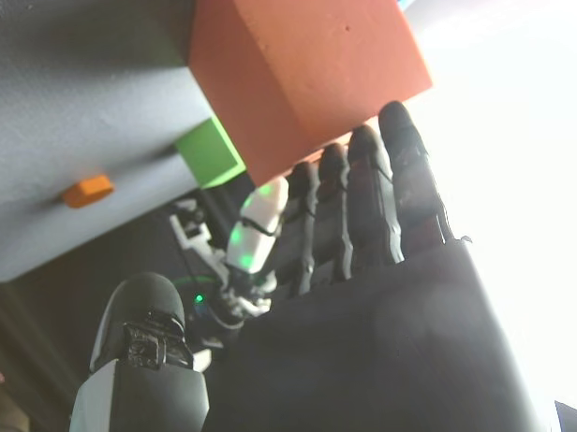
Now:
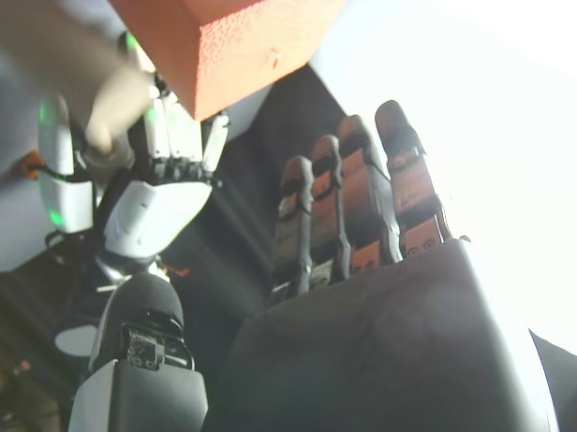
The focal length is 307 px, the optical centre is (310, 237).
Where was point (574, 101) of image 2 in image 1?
[565, 169]
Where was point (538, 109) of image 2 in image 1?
[532, 173]
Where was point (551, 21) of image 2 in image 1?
[550, 98]
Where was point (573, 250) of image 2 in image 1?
[556, 301]
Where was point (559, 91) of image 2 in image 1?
[553, 159]
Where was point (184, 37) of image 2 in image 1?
[288, 145]
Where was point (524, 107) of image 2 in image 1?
[520, 169]
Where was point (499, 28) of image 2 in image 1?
[504, 98]
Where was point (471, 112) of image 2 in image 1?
[472, 168]
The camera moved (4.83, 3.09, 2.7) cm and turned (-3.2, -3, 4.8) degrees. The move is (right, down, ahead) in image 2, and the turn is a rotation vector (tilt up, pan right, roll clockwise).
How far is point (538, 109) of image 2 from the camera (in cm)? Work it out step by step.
Same point in image 1: (532, 173)
Lens distortion: small
Corrected for the turn = (532, 173) rotated by (3.2, 3, -4.8) degrees = (554, 132)
Disparity in y = 132 - 109 = 23 px
Pixels from centre = 132 - 237 = -105 px
Depth = (focal length · move down - pixels from centre · move ahead) / disparity = (307 · 3.09 - (-105) · 2.7) / 23 = (948.63 - (-283.5)) / 23 = 1232.13 / 23 = 53.6 cm
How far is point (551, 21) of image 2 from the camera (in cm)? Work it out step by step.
Same point in image 1: (550, 98)
Lens distortion: too large to triangulate
Depth ≈ 47.3 cm
